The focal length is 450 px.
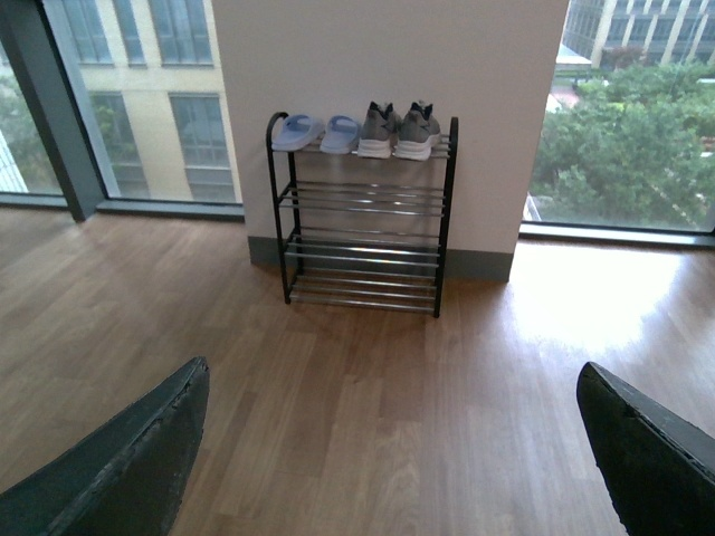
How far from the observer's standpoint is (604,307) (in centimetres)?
147.5

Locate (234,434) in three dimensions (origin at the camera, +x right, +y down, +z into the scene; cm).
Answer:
(-29.7, 38.8, 106.4)

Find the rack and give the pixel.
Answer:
[363, 199]

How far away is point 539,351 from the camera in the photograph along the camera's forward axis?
1.30 metres

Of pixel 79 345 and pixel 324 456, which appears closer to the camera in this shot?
pixel 324 456

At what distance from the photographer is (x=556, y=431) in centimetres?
106.6

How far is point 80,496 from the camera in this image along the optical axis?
61 millimetres

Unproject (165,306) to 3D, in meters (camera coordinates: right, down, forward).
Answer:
(-0.657, 0.114, 1.518)

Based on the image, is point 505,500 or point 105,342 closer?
point 505,500

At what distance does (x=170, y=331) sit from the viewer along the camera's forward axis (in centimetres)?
141.6

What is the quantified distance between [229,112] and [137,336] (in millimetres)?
762

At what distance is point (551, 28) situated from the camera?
1.10m

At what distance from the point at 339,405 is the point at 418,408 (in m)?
0.20

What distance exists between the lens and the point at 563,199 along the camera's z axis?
174.6cm

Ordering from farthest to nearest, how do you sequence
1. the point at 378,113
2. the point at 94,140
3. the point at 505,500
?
the point at 94,140
the point at 378,113
the point at 505,500

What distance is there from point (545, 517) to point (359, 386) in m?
0.51

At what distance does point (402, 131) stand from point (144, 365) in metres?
1.00

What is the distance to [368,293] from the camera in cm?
148.0

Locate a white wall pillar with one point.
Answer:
(391,56)
